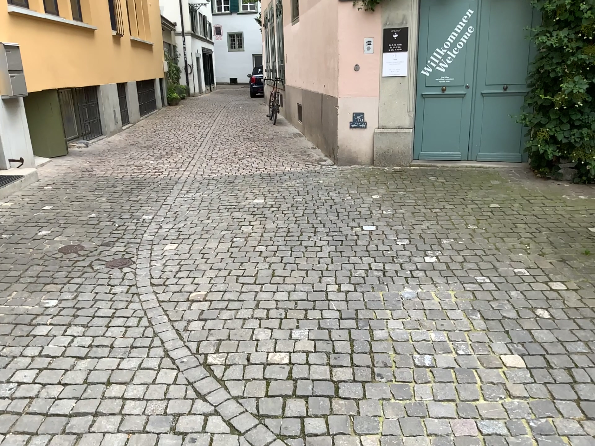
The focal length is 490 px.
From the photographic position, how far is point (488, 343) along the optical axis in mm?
2611

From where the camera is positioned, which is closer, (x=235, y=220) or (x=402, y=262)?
(x=402, y=262)

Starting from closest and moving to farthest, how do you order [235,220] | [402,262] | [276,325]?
[276,325], [402,262], [235,220]

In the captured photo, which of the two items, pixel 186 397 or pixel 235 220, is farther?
pixel 235 220

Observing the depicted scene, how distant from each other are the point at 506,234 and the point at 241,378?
2675 mm

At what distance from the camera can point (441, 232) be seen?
13.6 feet

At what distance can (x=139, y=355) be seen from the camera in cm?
258

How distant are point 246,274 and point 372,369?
1.33 meters

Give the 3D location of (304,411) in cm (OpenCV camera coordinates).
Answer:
(5, 83, 217)

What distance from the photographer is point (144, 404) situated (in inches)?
87.4

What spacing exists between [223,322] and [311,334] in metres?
0.53

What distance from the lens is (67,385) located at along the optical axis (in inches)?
91.9

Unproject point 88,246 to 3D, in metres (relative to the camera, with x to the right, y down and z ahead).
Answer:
(-1.68, 0.19, 4.07)

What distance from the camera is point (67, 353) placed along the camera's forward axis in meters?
2.58

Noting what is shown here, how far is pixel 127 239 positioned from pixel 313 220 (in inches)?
64.8

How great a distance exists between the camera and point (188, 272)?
3.58 metres

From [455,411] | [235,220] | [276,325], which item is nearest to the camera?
[455,411]

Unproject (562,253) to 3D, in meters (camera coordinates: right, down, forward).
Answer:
(1.99, 0.22, 3.65)

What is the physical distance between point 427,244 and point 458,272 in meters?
0.53

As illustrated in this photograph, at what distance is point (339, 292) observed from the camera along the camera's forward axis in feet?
10.5

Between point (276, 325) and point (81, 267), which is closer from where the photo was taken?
point (276, 325)

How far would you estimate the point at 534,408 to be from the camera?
215 cm

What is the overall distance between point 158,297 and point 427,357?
5.63 ft
